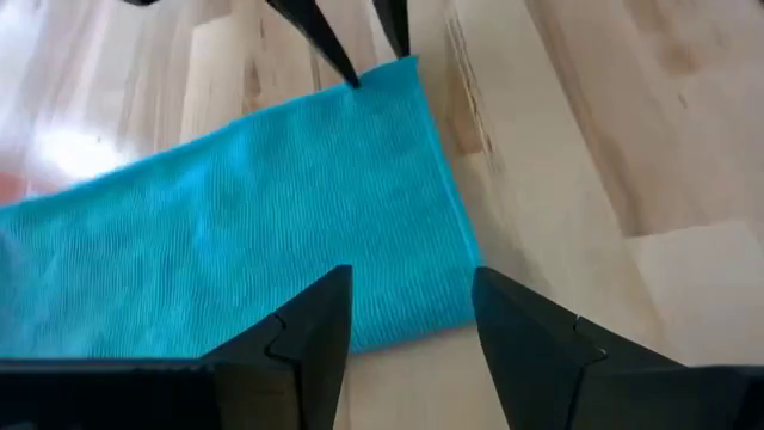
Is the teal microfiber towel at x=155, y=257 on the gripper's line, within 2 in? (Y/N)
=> N
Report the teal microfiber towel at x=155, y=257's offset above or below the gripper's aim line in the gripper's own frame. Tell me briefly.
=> Move 3.3 cm down.
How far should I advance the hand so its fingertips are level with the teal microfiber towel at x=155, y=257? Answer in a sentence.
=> The gripper's remaining advance to be level with the teal microfiber towel at x=155, y=257 is 8.6 cm.
